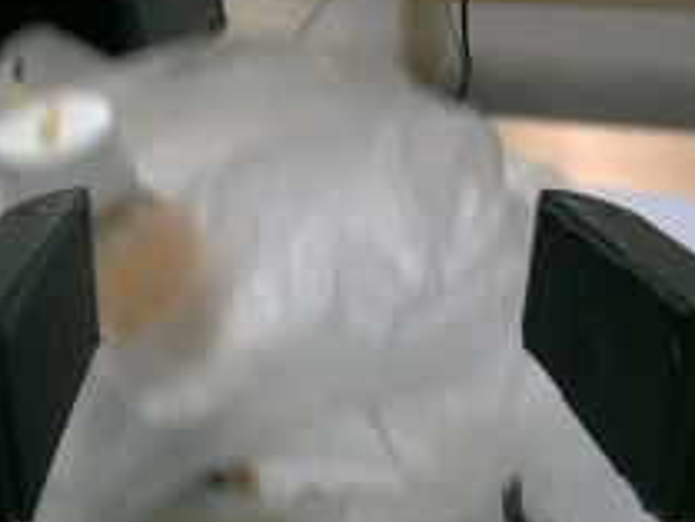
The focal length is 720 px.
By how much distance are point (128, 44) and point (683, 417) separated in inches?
63.70

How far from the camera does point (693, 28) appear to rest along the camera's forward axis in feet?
6.78

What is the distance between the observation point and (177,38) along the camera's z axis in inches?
72.53

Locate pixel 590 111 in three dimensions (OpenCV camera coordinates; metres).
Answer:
(0.574, -0.360, 1.775)

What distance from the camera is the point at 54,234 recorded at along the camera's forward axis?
0.289 ft

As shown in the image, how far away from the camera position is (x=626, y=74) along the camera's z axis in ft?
6.20

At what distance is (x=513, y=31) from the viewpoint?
2143 millimetres

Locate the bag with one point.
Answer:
[317,300]

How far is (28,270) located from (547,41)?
217.2 cm

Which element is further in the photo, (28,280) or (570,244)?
(570,244)

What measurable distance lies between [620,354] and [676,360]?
10 mm

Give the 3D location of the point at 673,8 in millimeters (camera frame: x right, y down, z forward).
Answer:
(598, -469, 1373)

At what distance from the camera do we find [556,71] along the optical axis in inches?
76.02

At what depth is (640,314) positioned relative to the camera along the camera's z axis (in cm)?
8.5

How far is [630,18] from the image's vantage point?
2.15 meters

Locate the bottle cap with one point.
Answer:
[48, 137]
